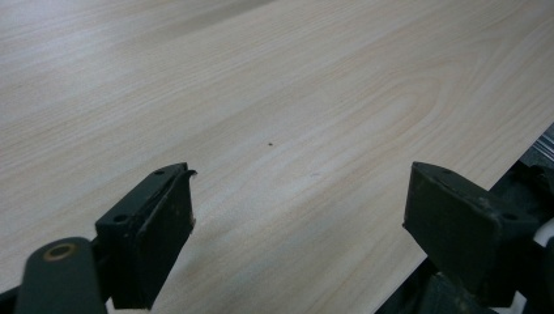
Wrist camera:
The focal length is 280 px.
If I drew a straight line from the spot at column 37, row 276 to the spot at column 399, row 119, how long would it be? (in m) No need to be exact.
0.17 m
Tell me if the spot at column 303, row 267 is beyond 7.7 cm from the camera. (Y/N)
Y
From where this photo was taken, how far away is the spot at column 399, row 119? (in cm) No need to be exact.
16 cm
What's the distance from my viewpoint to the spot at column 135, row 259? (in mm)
63 mm
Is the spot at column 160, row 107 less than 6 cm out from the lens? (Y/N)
N
